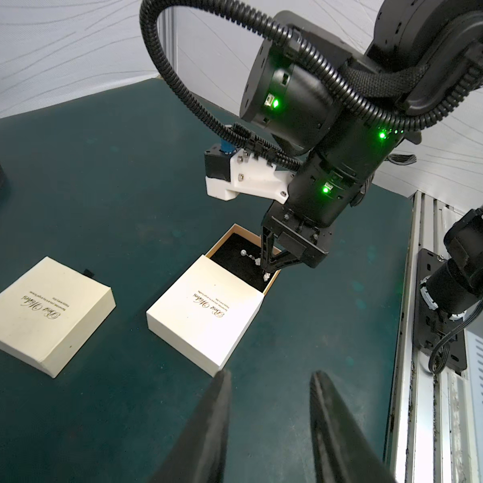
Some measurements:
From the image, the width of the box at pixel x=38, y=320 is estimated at 0.085 meters.
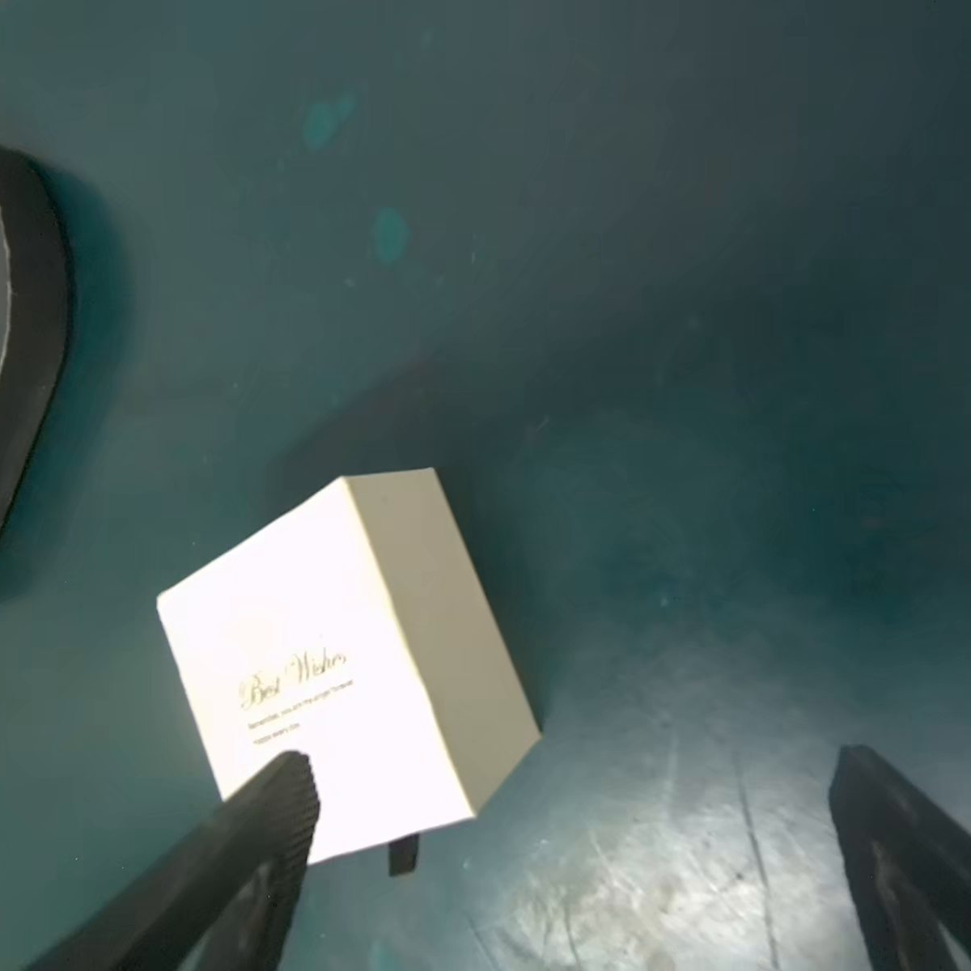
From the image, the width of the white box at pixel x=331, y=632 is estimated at 0.090 meters.
